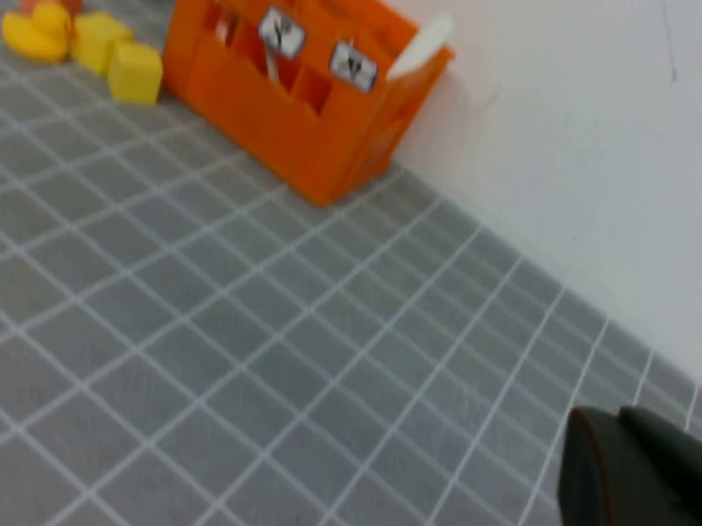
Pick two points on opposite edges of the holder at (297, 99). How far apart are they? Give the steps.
Real size: about 20.4 cm
Edge pixels: (187, 103), (422, 103)
Size in pixels = 422 - 187 = 235 px
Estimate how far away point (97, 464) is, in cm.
32.7
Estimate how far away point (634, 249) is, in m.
0.582
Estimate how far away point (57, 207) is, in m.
0.434
